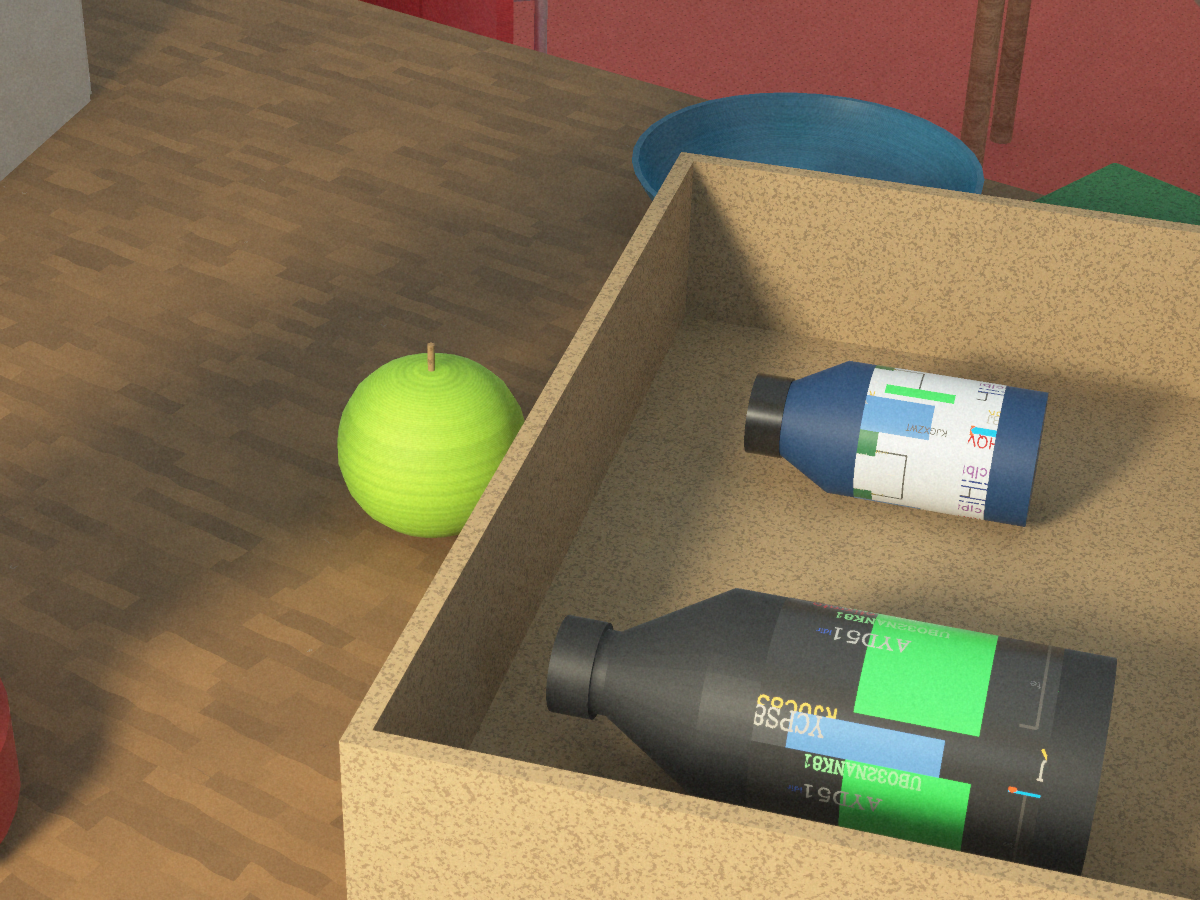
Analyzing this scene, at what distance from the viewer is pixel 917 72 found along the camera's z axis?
2915 mm

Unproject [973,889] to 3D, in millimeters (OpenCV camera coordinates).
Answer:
(93, 109, 534)

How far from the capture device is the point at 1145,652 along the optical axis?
0.72 meters

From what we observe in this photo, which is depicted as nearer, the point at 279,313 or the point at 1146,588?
the point at 1146,588

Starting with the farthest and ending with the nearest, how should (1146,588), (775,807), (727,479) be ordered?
(727,479)
(1146,588)
(775,807)

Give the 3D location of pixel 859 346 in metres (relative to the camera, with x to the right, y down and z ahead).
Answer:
(0.107, -0.043, 0.890)

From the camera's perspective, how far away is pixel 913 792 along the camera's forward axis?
1.989 ft

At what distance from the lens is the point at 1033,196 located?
1019mm

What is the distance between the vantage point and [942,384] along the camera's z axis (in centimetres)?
77.1

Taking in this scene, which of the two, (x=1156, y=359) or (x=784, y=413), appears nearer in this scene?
(x=784, y=413)

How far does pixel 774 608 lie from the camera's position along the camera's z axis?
63.2cm

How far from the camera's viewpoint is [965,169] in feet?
3.20

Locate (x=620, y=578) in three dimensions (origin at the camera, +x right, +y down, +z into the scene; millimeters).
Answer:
(7, 45, 751)

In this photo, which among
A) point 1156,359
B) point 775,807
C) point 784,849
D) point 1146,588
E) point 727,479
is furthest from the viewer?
point 1156,359

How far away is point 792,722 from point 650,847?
73mm

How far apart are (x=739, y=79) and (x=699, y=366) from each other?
6.769ft

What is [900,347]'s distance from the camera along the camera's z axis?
34.92 inches

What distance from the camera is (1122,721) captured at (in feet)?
2.27

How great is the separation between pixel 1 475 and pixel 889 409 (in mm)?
327

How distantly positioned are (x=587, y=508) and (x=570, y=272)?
0.618ft

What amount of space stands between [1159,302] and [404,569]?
317 millimetres

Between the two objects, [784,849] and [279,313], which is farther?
[279,313]

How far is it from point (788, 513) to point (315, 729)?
20.0 centimetres
